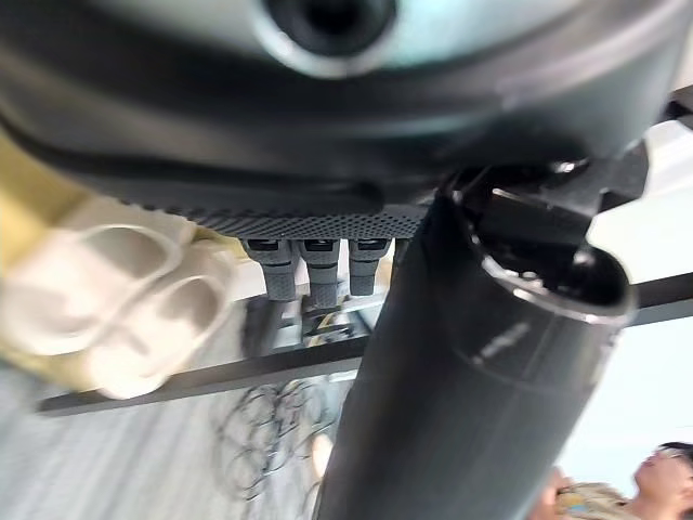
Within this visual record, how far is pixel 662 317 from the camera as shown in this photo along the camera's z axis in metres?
0.246

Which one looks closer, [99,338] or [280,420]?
[99,338]

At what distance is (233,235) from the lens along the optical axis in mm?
104

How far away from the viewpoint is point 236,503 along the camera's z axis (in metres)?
0.751

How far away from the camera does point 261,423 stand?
869mm

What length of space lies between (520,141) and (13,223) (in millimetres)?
446

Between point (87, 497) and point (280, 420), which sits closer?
point (87, 497)

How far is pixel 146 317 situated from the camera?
0.391 m

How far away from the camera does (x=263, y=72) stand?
0.041m

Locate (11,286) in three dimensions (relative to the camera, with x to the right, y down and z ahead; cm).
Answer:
(-32.5, 1.3, 30.0)

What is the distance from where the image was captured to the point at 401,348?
0.060 m

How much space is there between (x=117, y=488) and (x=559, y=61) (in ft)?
2.542

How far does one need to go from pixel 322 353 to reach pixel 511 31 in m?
0.331

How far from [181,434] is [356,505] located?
761 millimetres

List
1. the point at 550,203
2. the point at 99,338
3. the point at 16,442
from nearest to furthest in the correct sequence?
1. the point at 550,203
2. the point at 99,338
3. the point at 16,442

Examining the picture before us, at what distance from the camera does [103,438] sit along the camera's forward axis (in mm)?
550

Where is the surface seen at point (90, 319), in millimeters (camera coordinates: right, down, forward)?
(-281, 48, 340)
